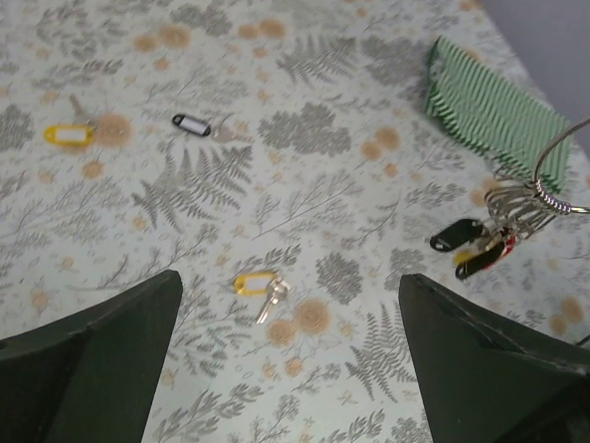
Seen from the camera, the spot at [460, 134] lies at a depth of 585 mm.
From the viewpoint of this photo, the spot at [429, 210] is 533 mm away.
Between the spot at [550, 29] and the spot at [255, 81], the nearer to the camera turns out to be the spot at [255, 81].
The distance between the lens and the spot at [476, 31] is 734 mm.
